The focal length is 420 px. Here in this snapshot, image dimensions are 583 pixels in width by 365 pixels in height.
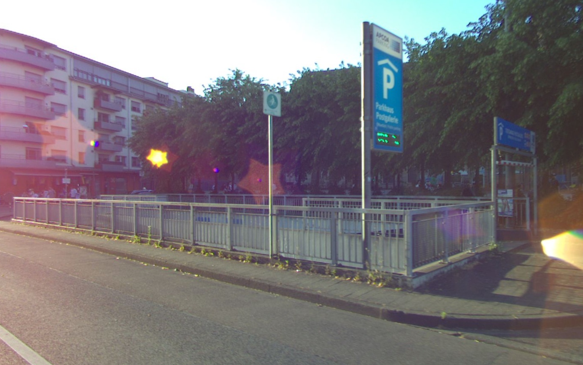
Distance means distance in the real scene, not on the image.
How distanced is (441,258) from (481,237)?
1506 millimetres

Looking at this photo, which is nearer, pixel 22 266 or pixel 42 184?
pixel 22 266

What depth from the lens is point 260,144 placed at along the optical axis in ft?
80.7

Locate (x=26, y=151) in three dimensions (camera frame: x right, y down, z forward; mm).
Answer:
(-30159, -3446, 49198)

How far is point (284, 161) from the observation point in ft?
79.1

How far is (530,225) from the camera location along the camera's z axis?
1190 cm

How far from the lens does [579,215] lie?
40.4ft

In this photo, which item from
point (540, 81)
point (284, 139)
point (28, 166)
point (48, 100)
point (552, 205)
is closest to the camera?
point (540, 81)

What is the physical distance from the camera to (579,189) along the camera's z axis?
43.3 ft

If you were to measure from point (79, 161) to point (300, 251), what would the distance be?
52.5m

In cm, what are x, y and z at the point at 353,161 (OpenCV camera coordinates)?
(302, -98, 2038)

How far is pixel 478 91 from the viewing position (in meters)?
14.0

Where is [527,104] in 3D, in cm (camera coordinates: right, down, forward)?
(735, -235, 1297)

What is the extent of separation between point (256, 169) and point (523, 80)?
54.7ft

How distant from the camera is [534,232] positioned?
38.8ft

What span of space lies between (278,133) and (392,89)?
627 inches

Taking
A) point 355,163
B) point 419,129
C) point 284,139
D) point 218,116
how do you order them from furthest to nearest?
point 218,116, point 355,163, point 284,139, point 419,129

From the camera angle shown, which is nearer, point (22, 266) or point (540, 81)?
point (22, 266)

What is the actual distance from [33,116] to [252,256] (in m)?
45.0

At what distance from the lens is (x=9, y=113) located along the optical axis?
46092 millimetres

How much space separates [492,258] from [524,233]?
4906 millimetres

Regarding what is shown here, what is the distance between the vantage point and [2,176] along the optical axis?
46.8 metres

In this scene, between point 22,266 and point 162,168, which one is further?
point 162,168
